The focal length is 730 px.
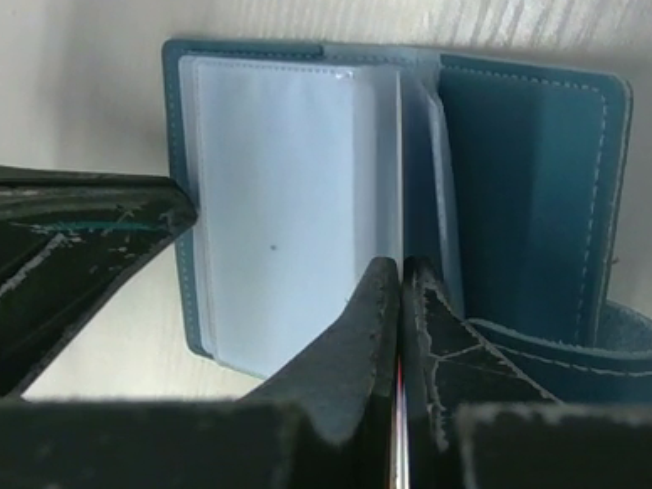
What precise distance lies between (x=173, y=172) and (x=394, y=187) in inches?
3.25

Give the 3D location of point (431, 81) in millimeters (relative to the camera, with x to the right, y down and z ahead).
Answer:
(26, -39, 172)

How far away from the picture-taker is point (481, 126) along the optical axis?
16.7 centimetres

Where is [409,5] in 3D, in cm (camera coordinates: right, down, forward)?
(2.1, -6.0, 17.6)

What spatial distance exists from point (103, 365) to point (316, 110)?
15.3 centimetres

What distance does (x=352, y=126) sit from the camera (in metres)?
0.178

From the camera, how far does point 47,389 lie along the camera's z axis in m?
0.312

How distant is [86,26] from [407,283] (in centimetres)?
16.5

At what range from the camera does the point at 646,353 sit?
152mm

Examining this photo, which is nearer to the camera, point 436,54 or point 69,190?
point 436,54

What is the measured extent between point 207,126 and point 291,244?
1.66 inches

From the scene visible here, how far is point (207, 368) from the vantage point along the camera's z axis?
0.257 meters

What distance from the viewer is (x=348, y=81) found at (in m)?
0.175

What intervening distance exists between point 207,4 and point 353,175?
0.073m

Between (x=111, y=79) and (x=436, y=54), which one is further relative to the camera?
(x=111, y=79)

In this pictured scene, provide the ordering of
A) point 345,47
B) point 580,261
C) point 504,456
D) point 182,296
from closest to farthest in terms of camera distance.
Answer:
1. point 504,456
2. point 580,261
3. point 345,47
4. point 182,296

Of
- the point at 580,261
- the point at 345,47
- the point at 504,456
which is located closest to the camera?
the point at 504,456

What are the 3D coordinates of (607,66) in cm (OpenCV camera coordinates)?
(6.3, -4.0, 15.4)

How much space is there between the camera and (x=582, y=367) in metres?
0.149

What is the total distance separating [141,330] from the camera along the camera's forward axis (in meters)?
0.269

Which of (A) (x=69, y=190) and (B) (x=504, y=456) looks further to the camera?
(A) (x=69, y=190)

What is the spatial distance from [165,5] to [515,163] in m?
0.120

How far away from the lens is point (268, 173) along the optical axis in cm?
20.0
